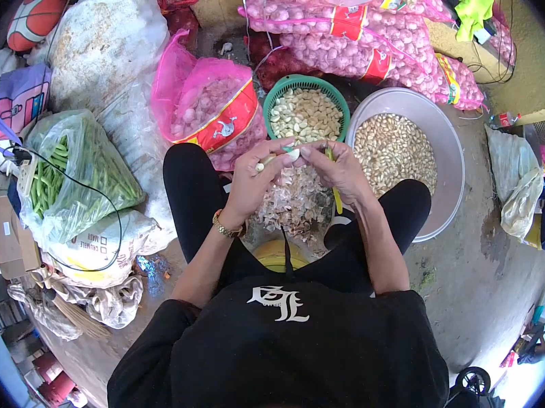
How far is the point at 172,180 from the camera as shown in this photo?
1.304 ft

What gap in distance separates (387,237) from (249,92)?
48.8cm

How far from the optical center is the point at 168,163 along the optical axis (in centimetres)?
39.2

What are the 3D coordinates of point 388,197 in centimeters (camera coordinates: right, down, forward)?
(27.9, -1.6, 45.3)

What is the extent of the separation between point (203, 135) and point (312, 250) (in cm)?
60.3

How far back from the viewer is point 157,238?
0.641m

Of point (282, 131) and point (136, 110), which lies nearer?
point (136, 110)

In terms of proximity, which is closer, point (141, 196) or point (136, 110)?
point (136, 110)

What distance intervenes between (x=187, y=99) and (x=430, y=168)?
1.022 metres

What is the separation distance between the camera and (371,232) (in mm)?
321

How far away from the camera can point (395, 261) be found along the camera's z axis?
311 millimetres

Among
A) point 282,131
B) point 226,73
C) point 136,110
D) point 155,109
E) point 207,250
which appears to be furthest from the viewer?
point 282,131

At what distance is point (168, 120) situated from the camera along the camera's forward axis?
1.673 ft

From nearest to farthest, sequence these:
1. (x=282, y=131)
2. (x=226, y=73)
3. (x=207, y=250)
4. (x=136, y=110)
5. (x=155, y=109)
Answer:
1. (x=207, y=250)
2. (x=136, y=110)
3. (x=155, y=109)
4. (x=226, y=73)
5. (x=282, y=131)

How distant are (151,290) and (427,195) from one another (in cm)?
118.3

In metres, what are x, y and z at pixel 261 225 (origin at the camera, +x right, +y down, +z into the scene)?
(-0.045, 0.087, 0.840)

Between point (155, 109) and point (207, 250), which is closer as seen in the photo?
point (207, 250)

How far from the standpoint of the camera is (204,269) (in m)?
0.312

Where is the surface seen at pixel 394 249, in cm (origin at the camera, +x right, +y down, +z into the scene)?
(21.0, 7.9, 31.5)

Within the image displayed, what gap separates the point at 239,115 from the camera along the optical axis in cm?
52.9

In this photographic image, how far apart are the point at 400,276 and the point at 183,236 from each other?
435 millimetres

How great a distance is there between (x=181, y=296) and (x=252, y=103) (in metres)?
0.500

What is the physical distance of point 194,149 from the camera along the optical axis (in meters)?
0.423
